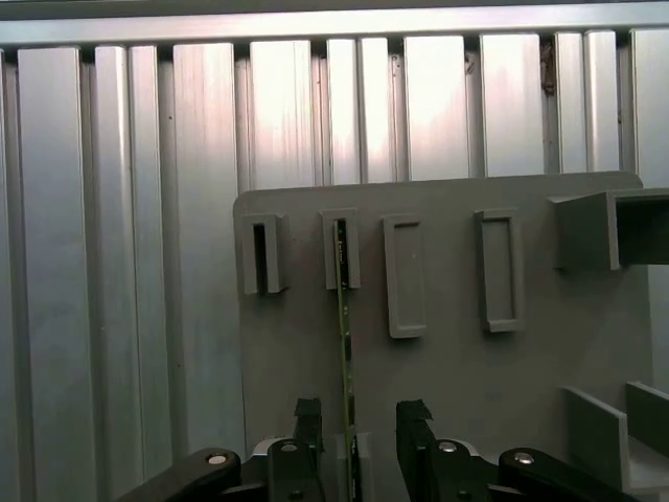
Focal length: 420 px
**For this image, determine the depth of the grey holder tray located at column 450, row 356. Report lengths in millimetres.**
206 mm

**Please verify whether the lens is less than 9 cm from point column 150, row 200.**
No

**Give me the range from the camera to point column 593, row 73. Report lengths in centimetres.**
21.4 cm

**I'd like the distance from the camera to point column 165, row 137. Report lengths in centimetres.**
21.6 cm

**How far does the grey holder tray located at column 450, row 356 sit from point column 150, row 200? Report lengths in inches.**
6.8 in

